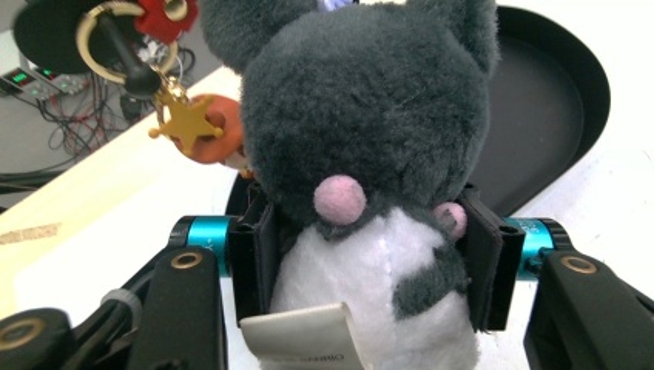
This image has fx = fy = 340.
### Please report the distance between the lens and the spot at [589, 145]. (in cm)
Approx. 22.3 centimetres.

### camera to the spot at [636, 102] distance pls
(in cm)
Approx. 24.8 centimetres.

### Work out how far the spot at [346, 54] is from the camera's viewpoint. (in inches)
Approx. 2.4 inches.

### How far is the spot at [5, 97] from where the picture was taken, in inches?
Approx. 49.7 inches.

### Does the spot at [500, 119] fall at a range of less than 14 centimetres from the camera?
No.

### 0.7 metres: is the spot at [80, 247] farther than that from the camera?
No.

